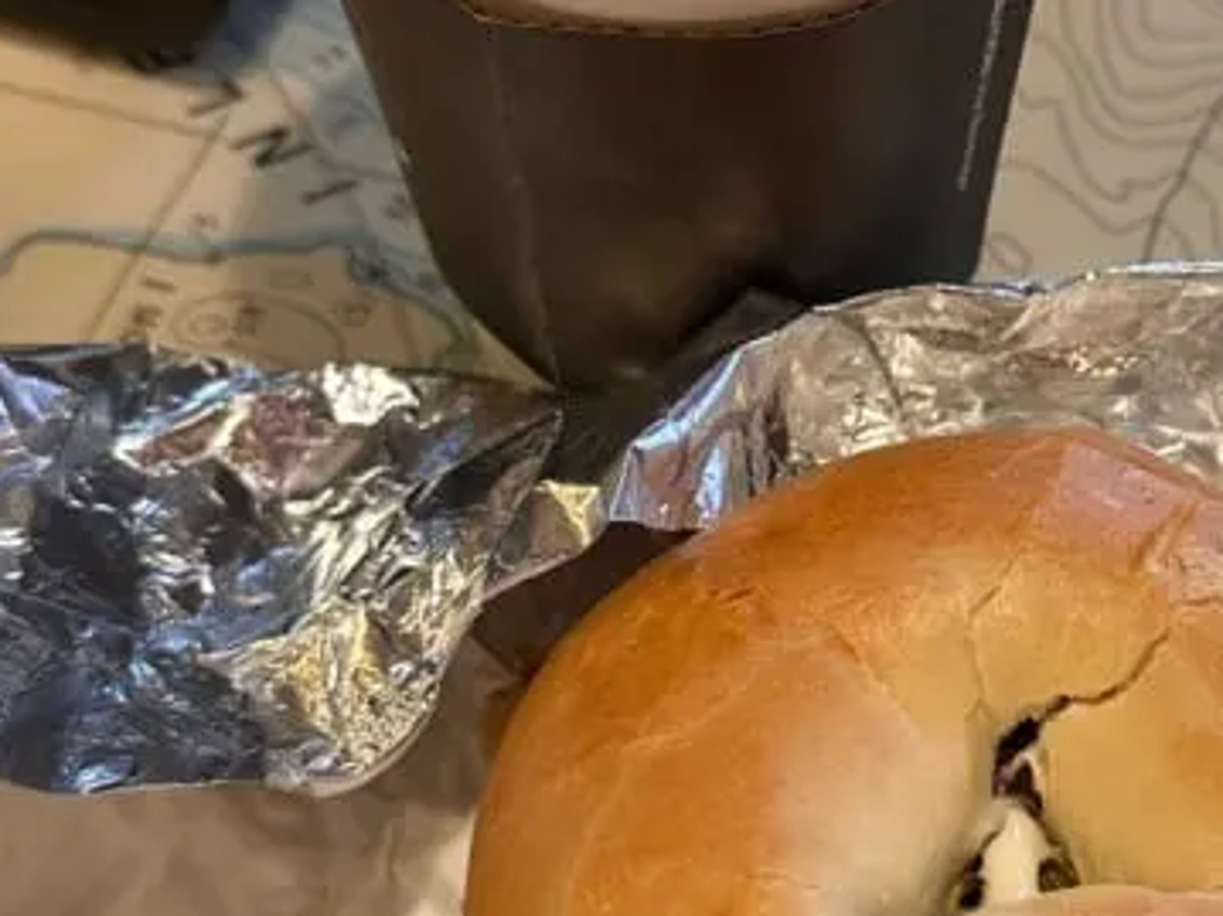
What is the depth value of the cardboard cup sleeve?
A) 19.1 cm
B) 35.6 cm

B)

